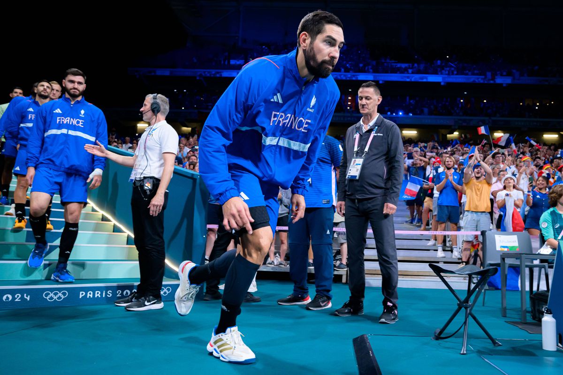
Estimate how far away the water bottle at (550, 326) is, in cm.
320.1
